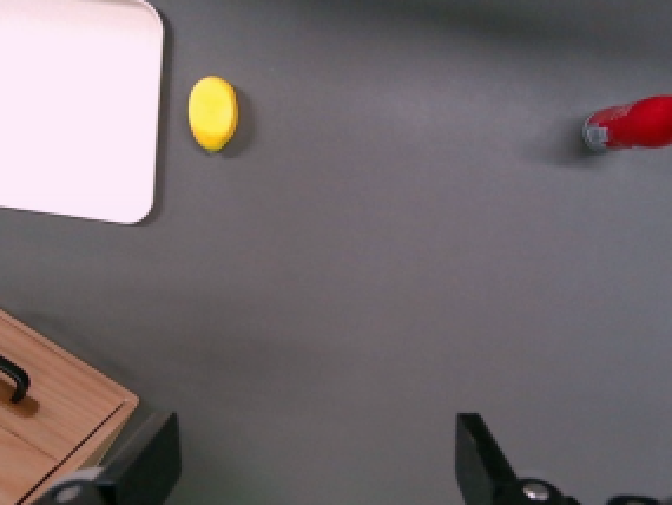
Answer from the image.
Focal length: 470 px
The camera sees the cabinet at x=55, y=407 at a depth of 54.9 centimeters.
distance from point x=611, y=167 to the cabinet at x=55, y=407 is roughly 74.2 centimeters
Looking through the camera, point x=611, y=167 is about 59.7 centimeters away.
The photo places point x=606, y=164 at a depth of 59.6 centimeters.
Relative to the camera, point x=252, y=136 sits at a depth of 59.6 centimeters.
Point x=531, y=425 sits 65.6 centimeters from the camera.
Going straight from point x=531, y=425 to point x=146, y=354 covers 54.8 centimeters.
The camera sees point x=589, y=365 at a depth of 64.1 centimeters.
